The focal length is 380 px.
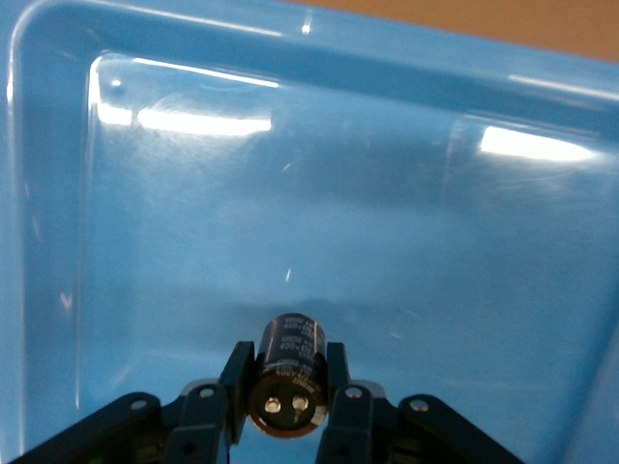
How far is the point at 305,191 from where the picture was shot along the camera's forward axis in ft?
0.606

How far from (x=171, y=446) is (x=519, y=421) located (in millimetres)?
208

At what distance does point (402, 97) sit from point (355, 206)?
55mm

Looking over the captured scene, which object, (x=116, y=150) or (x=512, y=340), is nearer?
(x=116, y=150)

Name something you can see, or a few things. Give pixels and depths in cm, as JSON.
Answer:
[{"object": "capacitor", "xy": [288, 374], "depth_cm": 12.6}]

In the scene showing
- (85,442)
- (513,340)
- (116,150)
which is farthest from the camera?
(513,340)

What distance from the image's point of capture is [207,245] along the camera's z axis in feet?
0.628

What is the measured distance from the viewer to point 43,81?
157mm

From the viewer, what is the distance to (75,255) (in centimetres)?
19.1

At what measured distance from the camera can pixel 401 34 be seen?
0.141m

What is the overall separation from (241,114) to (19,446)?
202mm

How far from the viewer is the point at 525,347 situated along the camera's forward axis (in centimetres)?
20.4

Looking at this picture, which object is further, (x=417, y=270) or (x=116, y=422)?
(x=417, y=270)

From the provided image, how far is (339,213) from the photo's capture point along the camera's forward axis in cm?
18.7

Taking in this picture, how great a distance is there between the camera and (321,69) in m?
0.158

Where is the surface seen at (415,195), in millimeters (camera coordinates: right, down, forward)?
(51, -20, 185)

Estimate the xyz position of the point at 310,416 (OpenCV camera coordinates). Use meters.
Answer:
(-0.001, 0.063, 0.130)

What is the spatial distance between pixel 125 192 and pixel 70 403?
0.126m
